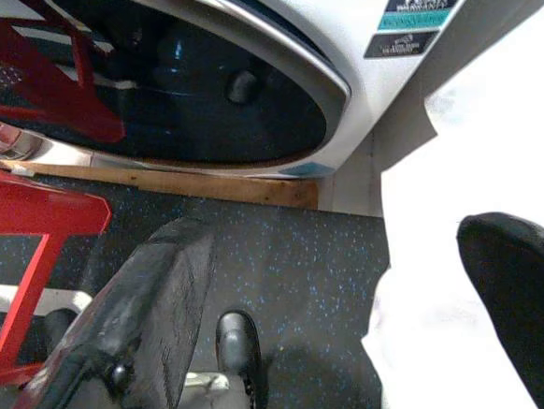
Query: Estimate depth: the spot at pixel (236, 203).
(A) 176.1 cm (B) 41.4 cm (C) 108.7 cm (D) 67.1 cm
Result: (D) 67.1 cm
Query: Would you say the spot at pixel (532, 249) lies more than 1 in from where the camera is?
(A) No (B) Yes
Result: (B) Yes
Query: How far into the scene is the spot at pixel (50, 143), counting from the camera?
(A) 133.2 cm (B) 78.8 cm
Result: (B) 78.8 cm
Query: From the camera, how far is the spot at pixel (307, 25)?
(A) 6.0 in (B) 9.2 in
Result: (B) 9.2 in
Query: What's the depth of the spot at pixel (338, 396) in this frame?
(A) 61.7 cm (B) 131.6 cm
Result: (A) 61.7 cm
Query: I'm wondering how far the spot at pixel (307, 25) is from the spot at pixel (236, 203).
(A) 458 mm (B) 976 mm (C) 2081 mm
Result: (A) 458 mm
